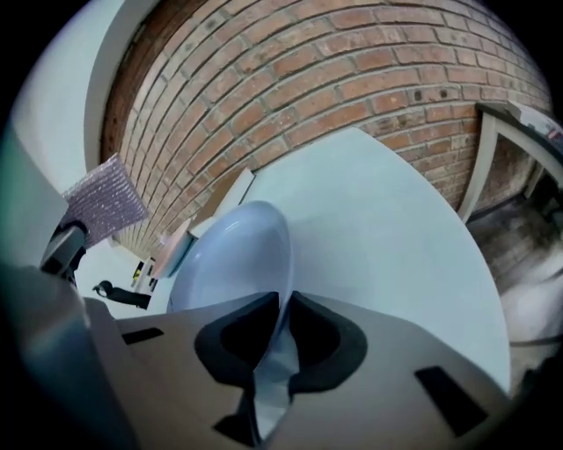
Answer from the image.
How far back from the lens is the surface at (320, 205)? In centimetres, please.
Answer: 19.0 centimetres
The surface at (271, 145) is how far from the camera? In centimetres, please.
Answer: 36.0 centimetres
How much farther from the viewer is the surface at (215, 119) than the surface at (346, 209)? In centimetres, please.
Answer: 14.4 centimetres
Based on this photo, what's the distance between the surface at (215, 119) and the surface at (351, 271)? In centimetres, please.
Answer: 47.6 centimetres
Tell me how far into the scene the surface at (278, 133) sits, measured from the camera. In centimetres, please.
Answer: 33.2 centimetres
Could you check if the surface at (255, 182) is closer to the camera than 30 centimetres? Reply YES or NO.
Answer: NO
Distance between the surface at (278, 133) and the surface at (255, 182) please
In centimetres, please.
Answer: 15.6 centimetres
What's the 3D distance the surface at (320, 205) to the surface at (346, 209)? In centimetres, please.
Answer: 4.0 centimetres
